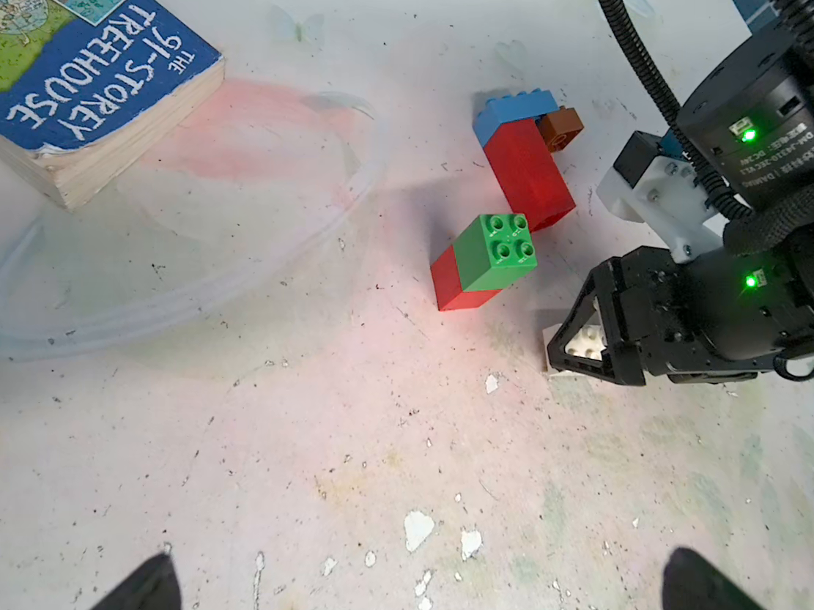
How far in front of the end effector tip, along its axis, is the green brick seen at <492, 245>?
0.197 metres

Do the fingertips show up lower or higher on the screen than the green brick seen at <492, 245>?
Lower

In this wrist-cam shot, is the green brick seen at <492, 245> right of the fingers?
Yep

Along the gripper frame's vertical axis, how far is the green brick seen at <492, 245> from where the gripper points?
Down: 0.024 metres

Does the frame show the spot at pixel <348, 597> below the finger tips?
Yep

